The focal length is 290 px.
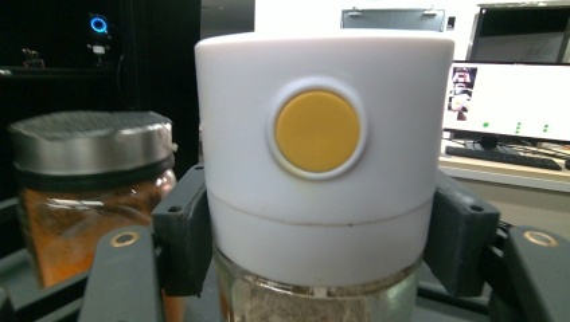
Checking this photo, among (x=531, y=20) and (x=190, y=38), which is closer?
(x=190, y=38)

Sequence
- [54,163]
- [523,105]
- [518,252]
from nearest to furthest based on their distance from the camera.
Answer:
[518,252], [54,163], [523,105]

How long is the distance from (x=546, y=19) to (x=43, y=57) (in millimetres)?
3474

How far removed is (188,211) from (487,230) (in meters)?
0.07

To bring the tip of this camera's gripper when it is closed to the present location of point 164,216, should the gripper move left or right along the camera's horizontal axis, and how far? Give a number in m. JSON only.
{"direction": "left", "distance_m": 0.038}

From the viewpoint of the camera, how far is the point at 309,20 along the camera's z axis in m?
3.35

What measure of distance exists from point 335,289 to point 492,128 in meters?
1.71

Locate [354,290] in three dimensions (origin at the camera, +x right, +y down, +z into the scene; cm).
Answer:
(1.5, 2.8, 6.4)

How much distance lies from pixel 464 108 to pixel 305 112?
5.576 ft

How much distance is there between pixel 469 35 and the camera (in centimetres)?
264.3

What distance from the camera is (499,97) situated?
4.555 feet

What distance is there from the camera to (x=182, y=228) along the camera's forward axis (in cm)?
7.0

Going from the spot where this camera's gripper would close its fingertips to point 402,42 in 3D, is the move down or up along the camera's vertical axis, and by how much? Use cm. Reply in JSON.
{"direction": "up", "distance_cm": 2.7}

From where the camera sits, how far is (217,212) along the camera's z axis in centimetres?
7.1

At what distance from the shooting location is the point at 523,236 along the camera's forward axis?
0.211 ft

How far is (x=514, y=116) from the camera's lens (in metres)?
1.38

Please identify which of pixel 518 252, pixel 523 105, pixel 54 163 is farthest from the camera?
pixel 523 105

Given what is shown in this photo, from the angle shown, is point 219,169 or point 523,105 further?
point 523,105

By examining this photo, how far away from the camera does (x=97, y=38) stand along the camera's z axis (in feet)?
4.19

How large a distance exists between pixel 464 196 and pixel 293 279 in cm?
4.8

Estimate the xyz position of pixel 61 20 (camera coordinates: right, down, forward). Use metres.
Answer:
(-0.883, -0.554, 1.145)

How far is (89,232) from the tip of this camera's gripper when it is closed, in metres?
0.10

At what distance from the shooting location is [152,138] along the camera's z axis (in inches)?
5.39

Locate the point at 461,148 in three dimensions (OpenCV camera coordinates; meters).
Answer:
(0.891, -0.063, 1.466)

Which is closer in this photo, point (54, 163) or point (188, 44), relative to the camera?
point (54, 163)

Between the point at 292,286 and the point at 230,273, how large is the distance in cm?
1.7

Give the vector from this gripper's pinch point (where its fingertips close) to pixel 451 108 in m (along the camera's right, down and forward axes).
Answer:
(0.845, -0.278, 1.384)
